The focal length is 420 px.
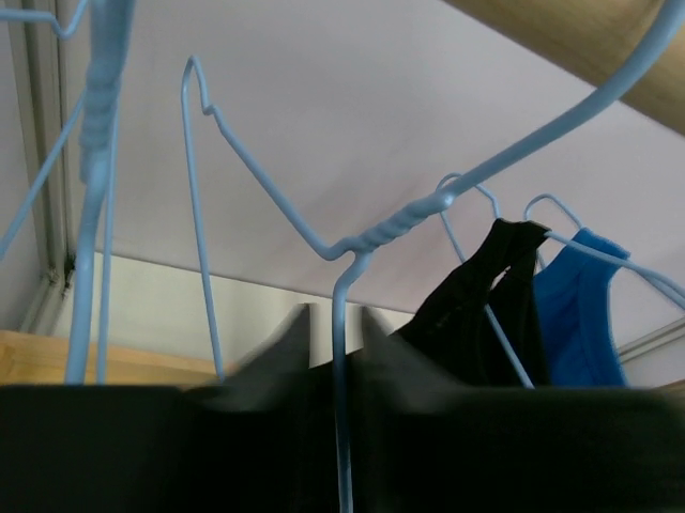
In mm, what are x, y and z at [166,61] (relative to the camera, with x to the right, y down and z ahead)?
(-167, -187, 388)

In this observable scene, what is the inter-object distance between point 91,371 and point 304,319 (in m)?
0.464

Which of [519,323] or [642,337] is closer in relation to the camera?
[519,323]

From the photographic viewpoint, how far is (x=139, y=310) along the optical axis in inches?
22.53

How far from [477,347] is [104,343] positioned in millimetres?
413

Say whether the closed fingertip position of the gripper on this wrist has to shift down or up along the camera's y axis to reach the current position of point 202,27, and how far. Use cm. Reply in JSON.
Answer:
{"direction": "up", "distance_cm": 22.6}

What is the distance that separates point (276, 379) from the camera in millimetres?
81

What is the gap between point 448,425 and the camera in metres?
0.044

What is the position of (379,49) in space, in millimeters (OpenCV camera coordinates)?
(33, -200, 392)

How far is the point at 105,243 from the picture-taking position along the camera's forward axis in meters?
0.565

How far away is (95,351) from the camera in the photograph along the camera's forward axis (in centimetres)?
47.5

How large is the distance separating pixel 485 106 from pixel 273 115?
8.99 inches

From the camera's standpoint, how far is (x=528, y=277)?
11.48 inches

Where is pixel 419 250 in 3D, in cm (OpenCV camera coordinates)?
(11.6, -1.5, 64.7)

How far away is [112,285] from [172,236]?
107 millimetres

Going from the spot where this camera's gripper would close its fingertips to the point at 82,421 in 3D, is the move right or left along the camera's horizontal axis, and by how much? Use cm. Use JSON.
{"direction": "left", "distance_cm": 1.8}

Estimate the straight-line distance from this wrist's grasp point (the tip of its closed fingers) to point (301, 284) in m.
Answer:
0.552

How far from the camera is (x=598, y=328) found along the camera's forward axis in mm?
312

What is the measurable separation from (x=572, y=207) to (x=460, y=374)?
395 millimetres

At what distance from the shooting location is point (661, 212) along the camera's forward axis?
2.009ft

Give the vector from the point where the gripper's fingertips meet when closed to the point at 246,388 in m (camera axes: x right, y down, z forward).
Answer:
(-0.016, 0.004, -0.075)

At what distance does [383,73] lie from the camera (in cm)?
41.2

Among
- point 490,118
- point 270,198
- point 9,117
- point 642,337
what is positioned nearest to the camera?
point 9,117

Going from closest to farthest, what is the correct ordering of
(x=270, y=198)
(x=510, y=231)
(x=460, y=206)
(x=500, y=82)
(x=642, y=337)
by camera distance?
1. (x=510, y=231)
2. (x=500, y=82)
3. (x=270, y=198)
4. (x=460, y=206)
5. (x=642, y=337)

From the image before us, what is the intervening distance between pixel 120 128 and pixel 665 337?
1.134 m

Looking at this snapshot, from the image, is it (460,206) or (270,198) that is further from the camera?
(460,206)

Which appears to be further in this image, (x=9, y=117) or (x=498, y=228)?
(x=9, y=117)
